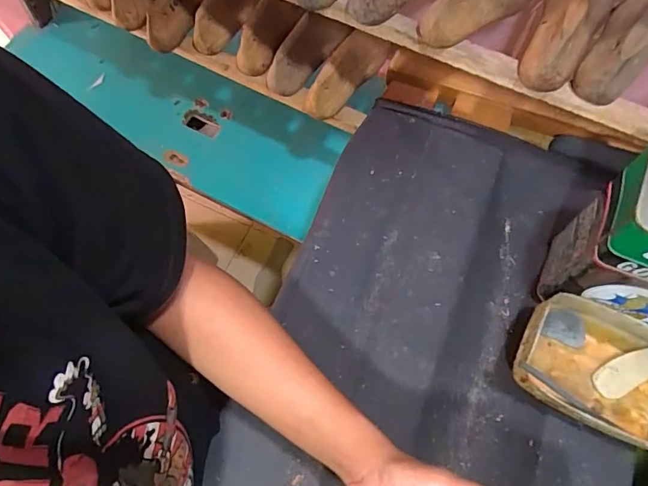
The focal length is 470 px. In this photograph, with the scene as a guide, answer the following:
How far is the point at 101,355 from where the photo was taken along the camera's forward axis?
0.912 ft

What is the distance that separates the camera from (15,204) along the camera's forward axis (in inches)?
8.22

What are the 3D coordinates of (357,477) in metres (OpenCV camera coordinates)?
(0.029, 0.202, 0.401)

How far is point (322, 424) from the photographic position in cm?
41.0

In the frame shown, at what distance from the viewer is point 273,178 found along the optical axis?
3.290ft

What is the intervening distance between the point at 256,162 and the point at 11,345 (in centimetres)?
84.8

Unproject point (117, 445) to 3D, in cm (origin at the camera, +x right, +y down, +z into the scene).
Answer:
(-13.7, 13.4, 30.5)

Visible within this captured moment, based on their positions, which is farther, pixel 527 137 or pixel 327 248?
pixel 527 137

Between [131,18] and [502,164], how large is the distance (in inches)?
26.59

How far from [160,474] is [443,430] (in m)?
0.351

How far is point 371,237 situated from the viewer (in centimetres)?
65.3

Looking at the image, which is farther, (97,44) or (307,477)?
(97,44)

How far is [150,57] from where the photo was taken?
1.151 metres

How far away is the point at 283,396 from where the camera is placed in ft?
1.363

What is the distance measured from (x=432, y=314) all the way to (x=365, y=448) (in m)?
0.249

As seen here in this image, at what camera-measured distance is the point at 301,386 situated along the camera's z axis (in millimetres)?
415

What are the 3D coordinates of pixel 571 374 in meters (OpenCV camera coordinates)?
(0.305, 0.162, 0.582)

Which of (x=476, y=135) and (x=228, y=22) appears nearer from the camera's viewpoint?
(x=476, y=135)

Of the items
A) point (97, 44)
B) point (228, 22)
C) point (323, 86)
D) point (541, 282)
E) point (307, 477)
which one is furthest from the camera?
point (97, 44)

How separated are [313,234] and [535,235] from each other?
12.87 inches

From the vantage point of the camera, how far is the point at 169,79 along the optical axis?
1154 millimetres

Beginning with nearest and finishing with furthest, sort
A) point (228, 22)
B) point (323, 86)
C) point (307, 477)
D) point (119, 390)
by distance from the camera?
point (119, 390) < point (307, 477) < point (323, 86) < point (228, 22)

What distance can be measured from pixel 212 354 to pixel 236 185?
0.637 metres
